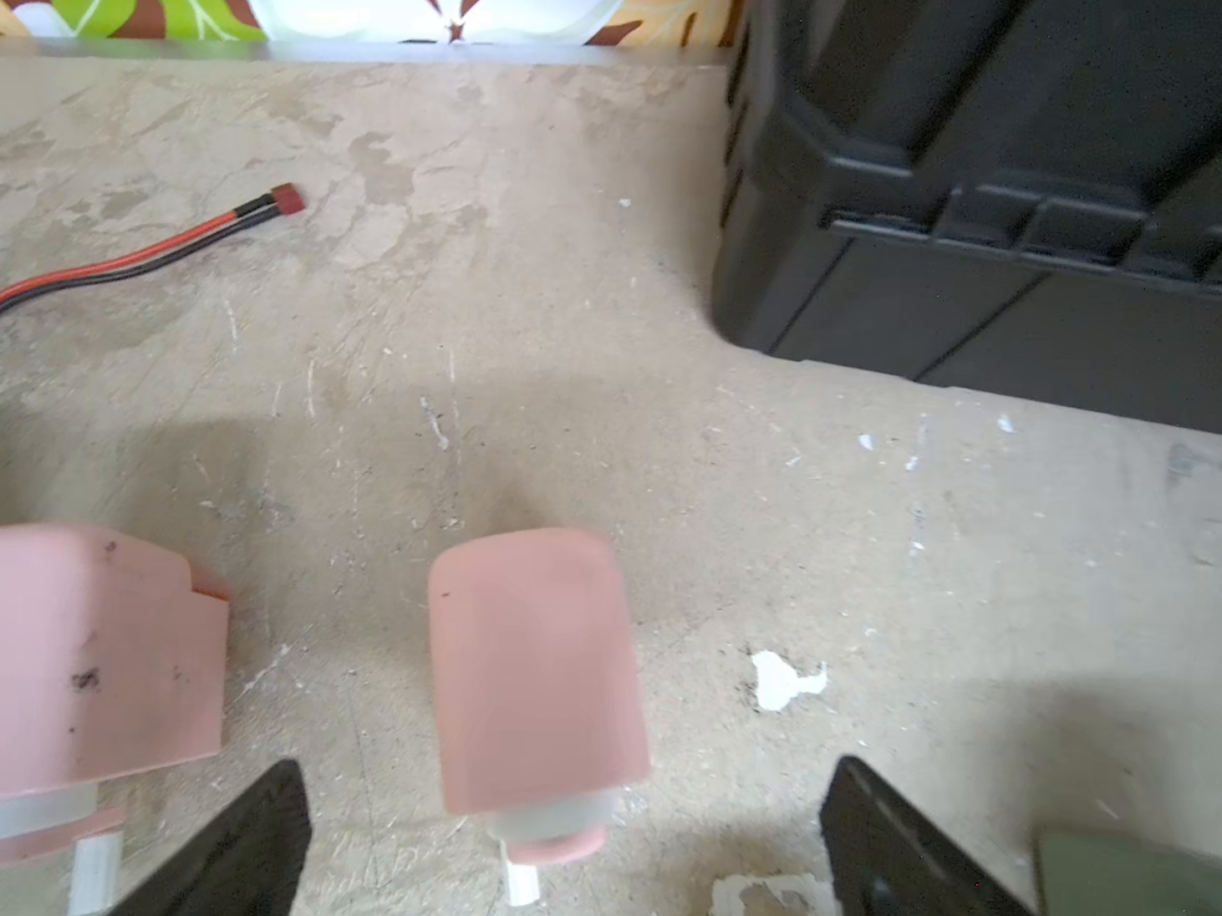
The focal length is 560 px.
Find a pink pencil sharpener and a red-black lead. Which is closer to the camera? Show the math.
Pink pencil sharpener: at (532, 679), depth ≈ 14.1 cm
Red-black lead: at (92, 275), depth ≈ 24.8 cm
Comparison: 14.1 < 24.8
Closer to the camera: pink pencil sharpener
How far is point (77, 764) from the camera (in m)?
0.134
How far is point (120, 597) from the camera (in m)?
0.153
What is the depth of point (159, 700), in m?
0.164
